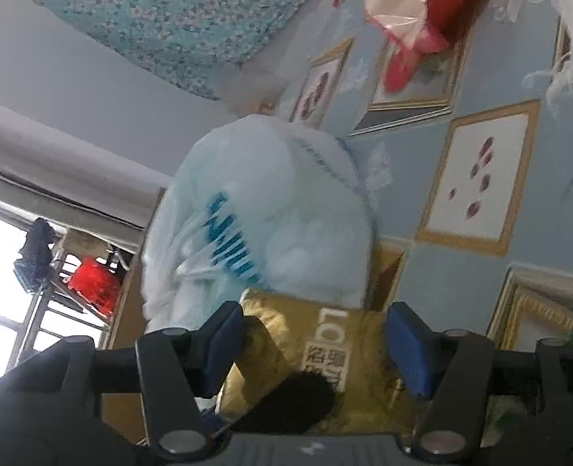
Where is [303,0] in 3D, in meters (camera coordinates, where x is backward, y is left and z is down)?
(-1.699, -0.065, -0.982)

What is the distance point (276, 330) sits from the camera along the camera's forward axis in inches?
5.46

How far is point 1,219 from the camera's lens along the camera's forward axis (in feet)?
9.19

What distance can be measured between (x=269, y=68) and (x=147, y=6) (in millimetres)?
650

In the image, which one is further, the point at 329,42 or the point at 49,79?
the point at 49,79

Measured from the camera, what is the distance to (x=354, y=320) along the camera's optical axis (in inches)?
5.46

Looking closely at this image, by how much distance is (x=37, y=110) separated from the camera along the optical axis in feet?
5.20

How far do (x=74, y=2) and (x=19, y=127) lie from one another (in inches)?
27.01

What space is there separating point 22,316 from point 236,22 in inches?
90.91

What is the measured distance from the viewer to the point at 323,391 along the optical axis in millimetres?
128

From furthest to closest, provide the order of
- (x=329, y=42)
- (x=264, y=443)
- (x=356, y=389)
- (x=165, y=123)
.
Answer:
(x=165, y=123) → (x=329, y=42) → (x=356, y=389) → (x=264, y=443)

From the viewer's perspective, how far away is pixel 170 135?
1.88 m

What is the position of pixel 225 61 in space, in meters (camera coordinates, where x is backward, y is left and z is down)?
(-1.954, 0.291, -0.796)

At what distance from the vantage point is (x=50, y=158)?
1.69 m

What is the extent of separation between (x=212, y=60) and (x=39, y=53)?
851mm

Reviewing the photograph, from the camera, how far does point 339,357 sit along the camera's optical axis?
132mm

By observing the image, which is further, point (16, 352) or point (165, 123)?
point (16, 352)

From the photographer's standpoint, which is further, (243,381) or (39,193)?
(39,193)

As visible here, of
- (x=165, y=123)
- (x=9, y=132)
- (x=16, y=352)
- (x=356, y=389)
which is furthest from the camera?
(x=16, y=352)

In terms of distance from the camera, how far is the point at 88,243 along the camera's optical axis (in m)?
3.04

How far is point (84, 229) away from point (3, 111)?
63.4 centimetres

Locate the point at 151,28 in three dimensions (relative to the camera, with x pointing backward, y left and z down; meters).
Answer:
(-1.836, 0.641, -0.936)

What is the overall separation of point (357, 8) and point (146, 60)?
1.76m
